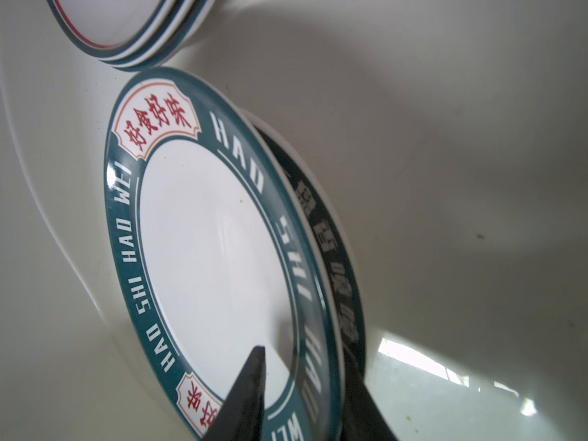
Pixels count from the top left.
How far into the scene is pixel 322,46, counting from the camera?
approx. 89 millimetres

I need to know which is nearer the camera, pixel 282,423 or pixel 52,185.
pixel 282,423

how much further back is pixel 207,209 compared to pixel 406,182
approx. 36 millimetres

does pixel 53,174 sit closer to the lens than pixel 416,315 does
no

